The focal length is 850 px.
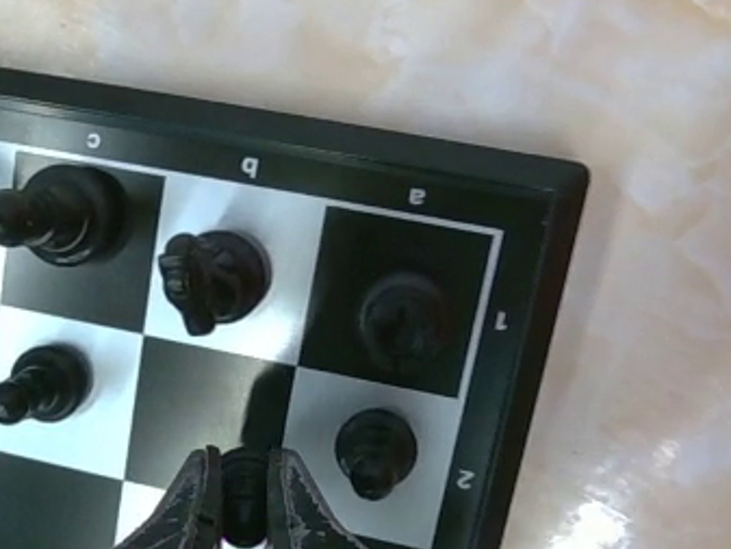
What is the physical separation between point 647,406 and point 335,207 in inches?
2.99

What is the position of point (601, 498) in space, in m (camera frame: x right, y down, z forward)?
(0.049, 0.047, 0.180)

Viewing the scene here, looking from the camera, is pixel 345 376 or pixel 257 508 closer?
pixel 257 508

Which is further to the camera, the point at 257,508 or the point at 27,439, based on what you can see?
the point at 27,439

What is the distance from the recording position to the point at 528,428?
165mm

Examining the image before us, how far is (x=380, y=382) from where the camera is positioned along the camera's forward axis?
165 millimetres

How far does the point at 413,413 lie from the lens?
0.165 m

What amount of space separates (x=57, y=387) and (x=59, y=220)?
0.035m

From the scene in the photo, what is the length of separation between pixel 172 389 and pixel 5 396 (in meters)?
0.033

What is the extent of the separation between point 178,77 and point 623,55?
8.8 cm

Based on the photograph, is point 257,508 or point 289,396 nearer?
point 257,508

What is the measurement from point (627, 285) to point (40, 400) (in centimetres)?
11.8

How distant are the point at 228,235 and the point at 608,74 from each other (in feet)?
0.259

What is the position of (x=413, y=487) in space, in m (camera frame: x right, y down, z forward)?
(0.009, 0.042, 0.166)

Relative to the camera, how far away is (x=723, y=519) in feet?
0.586

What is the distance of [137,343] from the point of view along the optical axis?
167mm

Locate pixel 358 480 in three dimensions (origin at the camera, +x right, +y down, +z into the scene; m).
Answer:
(-0.001, 0.039, 0.158)

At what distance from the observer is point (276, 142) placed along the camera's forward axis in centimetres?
16.2

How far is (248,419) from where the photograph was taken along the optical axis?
0.167m

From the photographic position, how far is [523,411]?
0.537 ft

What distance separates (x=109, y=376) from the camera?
6.64 inches
